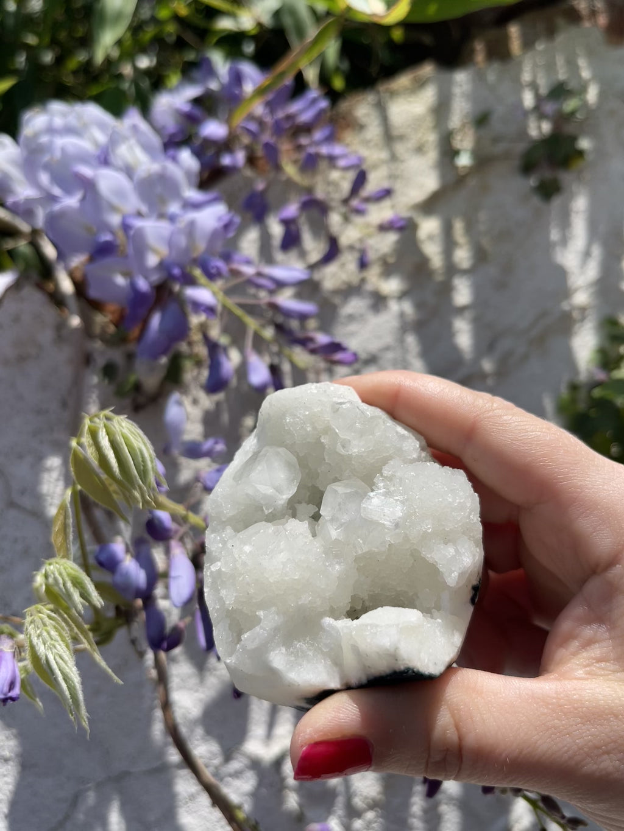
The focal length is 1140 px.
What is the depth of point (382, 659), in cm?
26.1
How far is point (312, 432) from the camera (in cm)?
28.6
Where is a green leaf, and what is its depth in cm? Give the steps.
Location: (54, 659)
Opposite edges: (32, 606), (88, 732)
Apparent span = √((88 - 32)² + (732 - 606)²) = 138 px
Actual span ≈ 3.1 cm
Distance = focal length · actual span / apparent span = 1140 · 3.1 / 138 = 25.6 cm
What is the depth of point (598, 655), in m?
0.282
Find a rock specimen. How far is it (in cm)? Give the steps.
Location: (338, 551)
Opposite edges: (335, 688), (340, 386)
Apparent span = √((340 - 335)² + (688 - 386)²) = 302 px
Actual span ≈ 7.3 cm
Distance = focal length · actual span / apparent span = 1140 · 7.3 / 302 = 27.6 cm
